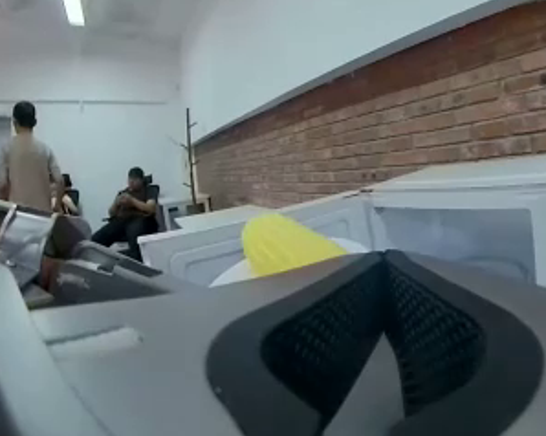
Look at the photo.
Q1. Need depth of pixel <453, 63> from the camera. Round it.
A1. 2 ft

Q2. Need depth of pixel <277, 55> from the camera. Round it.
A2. 4 ft

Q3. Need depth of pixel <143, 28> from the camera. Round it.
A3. 12 ft

